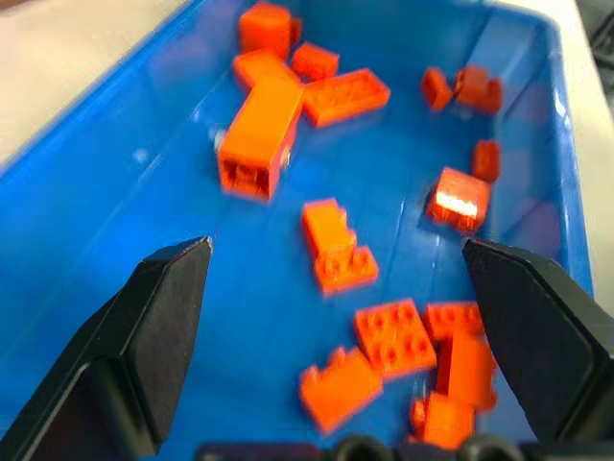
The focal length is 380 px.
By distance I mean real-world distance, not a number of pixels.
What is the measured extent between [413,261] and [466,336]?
48mm

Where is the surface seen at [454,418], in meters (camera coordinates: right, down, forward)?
(0.057, 0.072, 0.145)

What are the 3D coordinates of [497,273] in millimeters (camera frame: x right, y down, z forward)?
(43, 9, 84)

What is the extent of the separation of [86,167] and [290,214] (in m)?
0.099

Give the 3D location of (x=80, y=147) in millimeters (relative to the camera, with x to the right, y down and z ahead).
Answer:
(-97, -36, 161)

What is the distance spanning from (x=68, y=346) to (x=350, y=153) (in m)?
0.202

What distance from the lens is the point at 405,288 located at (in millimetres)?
189

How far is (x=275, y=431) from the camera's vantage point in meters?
0.147

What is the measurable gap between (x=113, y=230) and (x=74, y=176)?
36 mm

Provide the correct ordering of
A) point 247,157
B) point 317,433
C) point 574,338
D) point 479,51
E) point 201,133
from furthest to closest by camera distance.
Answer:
1. point 479,51
2. point 201,133
3. point 247,157
4. point 317,433
5. point 574,338

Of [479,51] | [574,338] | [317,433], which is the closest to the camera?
[574,338]

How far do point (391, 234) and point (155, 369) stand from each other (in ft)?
0.524

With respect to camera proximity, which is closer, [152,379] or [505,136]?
[152,379]

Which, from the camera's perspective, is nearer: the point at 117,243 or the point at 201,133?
the point at 117,243

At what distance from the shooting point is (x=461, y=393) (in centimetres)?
15.0

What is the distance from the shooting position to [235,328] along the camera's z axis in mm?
170

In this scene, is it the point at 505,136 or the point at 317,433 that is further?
the point at 505,136

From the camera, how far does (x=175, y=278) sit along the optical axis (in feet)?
0.250

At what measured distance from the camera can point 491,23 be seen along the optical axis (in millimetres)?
272

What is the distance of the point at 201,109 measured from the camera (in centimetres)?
24.5

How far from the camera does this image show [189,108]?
236 millimetres

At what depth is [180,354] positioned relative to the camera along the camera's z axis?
0.078 m

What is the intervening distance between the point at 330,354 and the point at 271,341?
2.7cm
